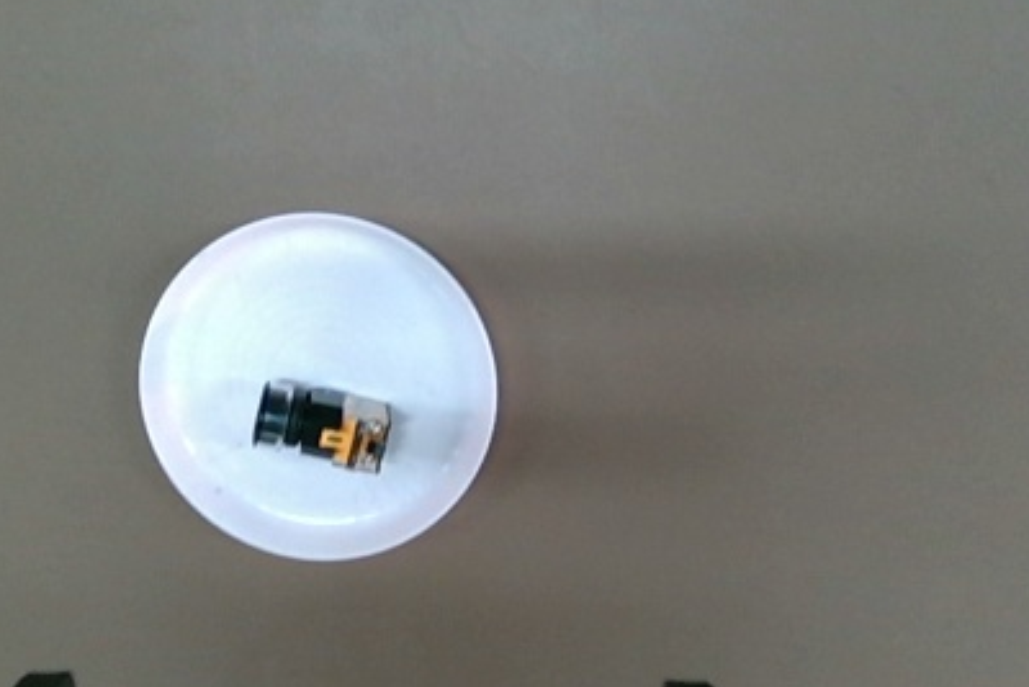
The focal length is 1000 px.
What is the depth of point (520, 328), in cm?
51.4
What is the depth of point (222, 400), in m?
0.522
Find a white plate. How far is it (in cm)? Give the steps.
Pixel: (338, 302)
Edges: (140, 387), (495, 387)
Size in pixels = 495 - 140 = 355 px
Physical size ≈ 18.3 cm
Depth = focal length × physical size / size in pixels = 1000 × 18.3 / 355 = 51.5 cm
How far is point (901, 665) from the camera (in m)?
0.545
